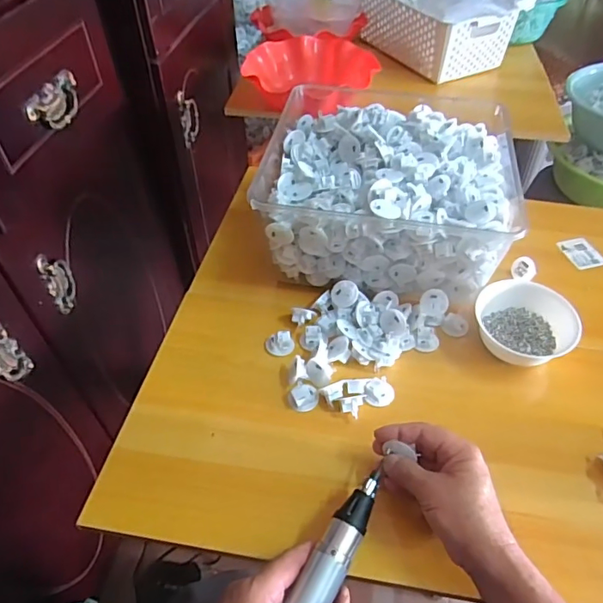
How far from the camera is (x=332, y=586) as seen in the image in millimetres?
388

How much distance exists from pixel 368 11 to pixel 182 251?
0.598 meters

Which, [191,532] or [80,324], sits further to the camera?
[80,324]

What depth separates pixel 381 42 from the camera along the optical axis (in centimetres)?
102.0

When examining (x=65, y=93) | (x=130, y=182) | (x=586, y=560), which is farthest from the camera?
(x=130, y=182)

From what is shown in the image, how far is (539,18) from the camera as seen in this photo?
1005 mm

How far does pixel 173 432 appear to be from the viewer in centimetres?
51.5

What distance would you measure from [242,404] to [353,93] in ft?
1.674

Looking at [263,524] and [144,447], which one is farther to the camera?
[144,447]

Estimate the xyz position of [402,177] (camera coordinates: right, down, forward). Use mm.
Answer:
(120, -146, 597)

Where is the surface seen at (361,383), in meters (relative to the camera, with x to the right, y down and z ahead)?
(0.065, 0.089, 0.536)

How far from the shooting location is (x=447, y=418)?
21.13 inches

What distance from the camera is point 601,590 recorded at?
1.387 feet

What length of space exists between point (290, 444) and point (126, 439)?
16.4 centimetres

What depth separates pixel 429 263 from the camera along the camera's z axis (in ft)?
1.879

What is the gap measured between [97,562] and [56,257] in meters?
0.509

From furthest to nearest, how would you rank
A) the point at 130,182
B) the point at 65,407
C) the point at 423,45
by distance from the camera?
1. the point at 423,45
2. the point at 130,182
3. the point at 65,407

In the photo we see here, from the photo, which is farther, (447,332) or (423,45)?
(423,45)

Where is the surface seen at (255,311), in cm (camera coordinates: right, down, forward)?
(-5.6, 1.3, 62.5)

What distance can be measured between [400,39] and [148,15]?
1.644 feet

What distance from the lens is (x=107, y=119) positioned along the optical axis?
26.36 inches

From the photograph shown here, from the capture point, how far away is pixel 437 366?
580 millimetres

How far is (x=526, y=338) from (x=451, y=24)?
22.47 inches
